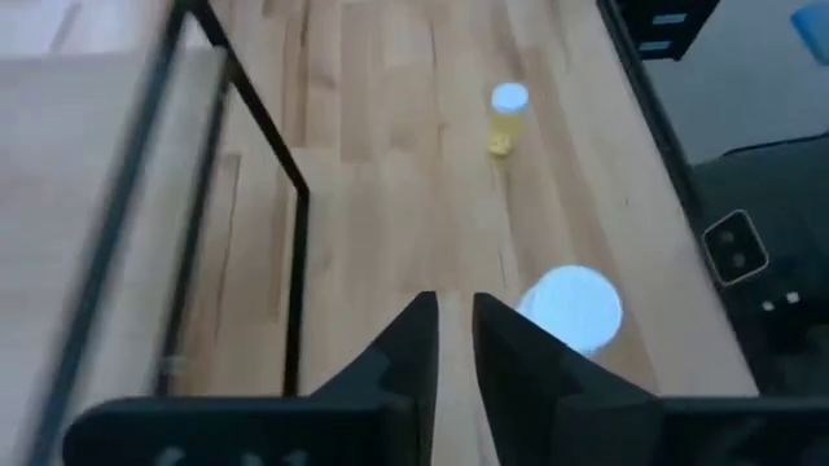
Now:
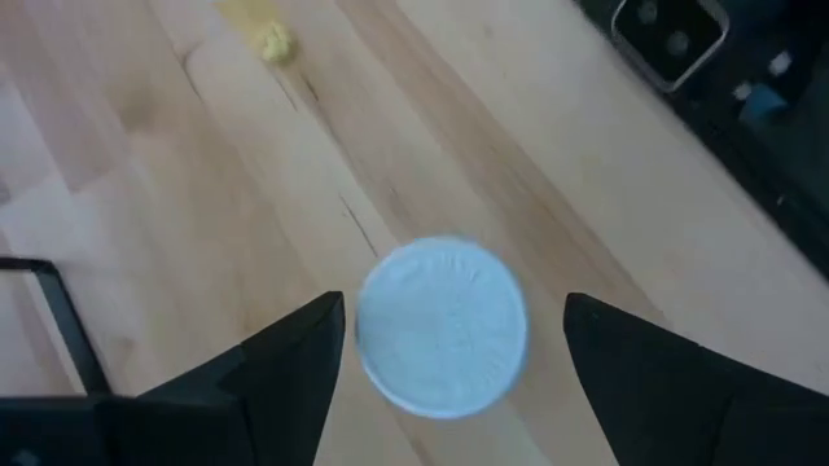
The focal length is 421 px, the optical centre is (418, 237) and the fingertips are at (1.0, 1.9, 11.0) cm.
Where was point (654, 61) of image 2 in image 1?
[719, 266]
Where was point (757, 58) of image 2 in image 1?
[780, 289]
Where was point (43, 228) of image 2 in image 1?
[315, 171]
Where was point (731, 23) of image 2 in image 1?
[770, 259]
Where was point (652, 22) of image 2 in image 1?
[728, 241]
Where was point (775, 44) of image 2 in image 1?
[792, 285]
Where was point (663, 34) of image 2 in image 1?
[732, 252]
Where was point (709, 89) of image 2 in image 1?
[747, 295]
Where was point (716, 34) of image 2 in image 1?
[762, 262]
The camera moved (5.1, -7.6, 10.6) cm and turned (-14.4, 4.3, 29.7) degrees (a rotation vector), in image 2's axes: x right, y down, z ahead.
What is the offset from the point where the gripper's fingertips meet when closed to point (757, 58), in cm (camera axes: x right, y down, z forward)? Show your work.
In image 1: (780, 289)
Lens distortion: too large to triangulate
Depth by eye ≈ 15.4 cm
Right of the camera ≈ 12.6 cm
Down from the camera ≈ -6.6 cm
Offset = (right, down, depth) − fingertips = (12.6, -6.6, 15.4) − (1.0, 1.9, 11.0) = (11.6, -8.5, 4.4) cm
Between the fingers? no
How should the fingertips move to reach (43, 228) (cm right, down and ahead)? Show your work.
In image 1: (315, 171)
Lens distortion: small
Without the rotation = (315, 171) rotated by (14.4, -4.3, -29.7) degrees = (226, 133)
Parallax in x = 226 − 43 = 183 px
Pixels from centre = 226 − 418 = -192 px
Depth = (focal length × move right − pixels from centre × move ahead) / parallax = (421 × 5.1 − (-192) × 10.6) / 183 = (2147.1 − (-2035.2)) / 183 = 4182.3 / 183 = 22.9 cm
Right of the camera ≈ -20.7 cm
Down from the camera ≈ -0.5 cm
Offset = (right, down, depth) − fingertips = (-20.7, -0.5, 22.9) − (1.0, 1.9, 11.0) = (-21.7, -2.4, 11.9) cm
Between the fingers? no
